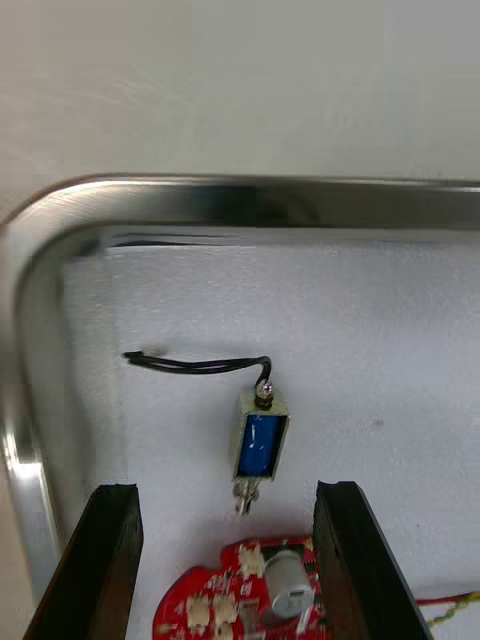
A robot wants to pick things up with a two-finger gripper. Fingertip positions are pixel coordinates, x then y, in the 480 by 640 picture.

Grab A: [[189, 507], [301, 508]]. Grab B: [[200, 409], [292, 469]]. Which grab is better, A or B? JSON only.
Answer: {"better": "B", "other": "slips"}

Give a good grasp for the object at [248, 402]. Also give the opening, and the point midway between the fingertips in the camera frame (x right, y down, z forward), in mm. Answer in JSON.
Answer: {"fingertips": [[201, 434], [303, 444]], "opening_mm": 38, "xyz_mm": [8, 47, 142]}

